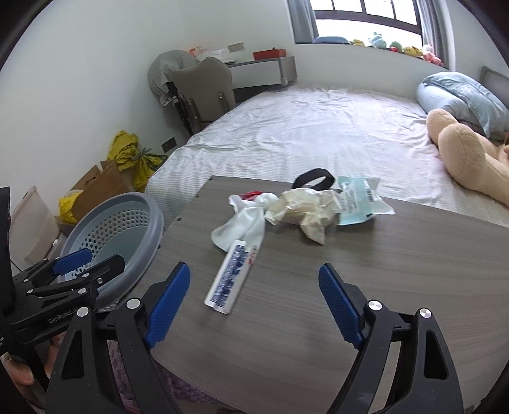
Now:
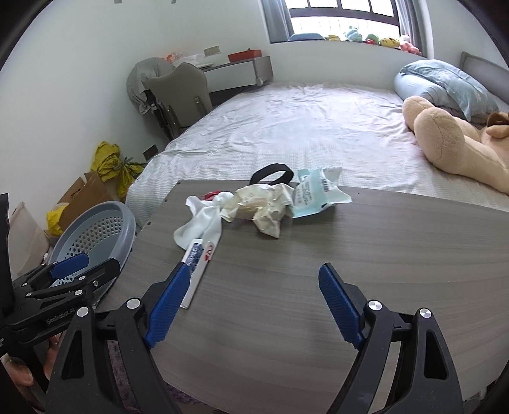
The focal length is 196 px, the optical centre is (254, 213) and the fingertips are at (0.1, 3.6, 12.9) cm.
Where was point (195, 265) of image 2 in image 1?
[238, 268]
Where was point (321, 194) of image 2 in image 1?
[366, 203]
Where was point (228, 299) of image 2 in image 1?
[274, 305]
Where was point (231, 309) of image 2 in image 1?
[276, 315]
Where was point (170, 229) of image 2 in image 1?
[204, 227]
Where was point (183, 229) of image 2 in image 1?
[222, 229]
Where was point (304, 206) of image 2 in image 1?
[349, 214]
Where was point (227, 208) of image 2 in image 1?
[272, 210]
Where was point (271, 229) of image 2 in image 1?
[318, 235]
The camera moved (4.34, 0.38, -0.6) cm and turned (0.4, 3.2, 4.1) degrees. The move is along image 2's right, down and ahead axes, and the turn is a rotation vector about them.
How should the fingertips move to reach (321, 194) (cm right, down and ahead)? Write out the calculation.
In image 1: (366, 203)
Lens distortion: too large to triangulate
Depth ≈ 22.6 cm
Right of the camera ≈ 8.1 cm
Down from the camera ≈ -2.3 cm
From the fingertips = (right, down, depth) − fingertips = (8.1, -2.3, 22.6) − (0.1, 3.6, 12.9) = (8.0, -5.9, 9.7) cm
Between the fingers? no
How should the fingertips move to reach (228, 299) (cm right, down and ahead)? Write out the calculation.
In image 1: (274, 305)
Lens distortion: too large to triangulate
Depth ≈ 19.2 cm
Right of the camera ≈ -2.7 cm
Down from the camera ≈ 9.1 cm
From the fingertips = (right, down, depth) − fingertips = (-2.7, 9.1, 19.2) − (0.1, 3.6, 12.9) = (-2.8, 5.5, 6.3) cm
Between the fingers? no
